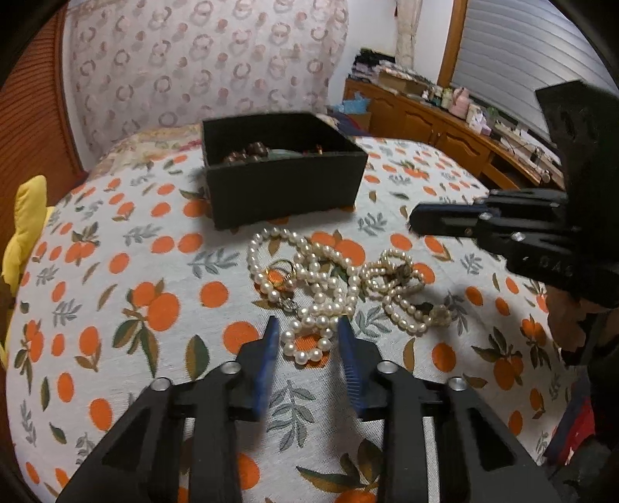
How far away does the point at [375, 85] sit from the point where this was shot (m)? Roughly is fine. Approx. 1.52 m
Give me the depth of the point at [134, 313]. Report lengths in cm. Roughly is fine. Approx. 12 cm
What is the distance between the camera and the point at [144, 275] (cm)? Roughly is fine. Approx. 14 cm
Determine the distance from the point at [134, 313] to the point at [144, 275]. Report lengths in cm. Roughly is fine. Approx. 3 cm
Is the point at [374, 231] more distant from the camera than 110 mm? Yes
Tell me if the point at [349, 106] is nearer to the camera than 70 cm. No
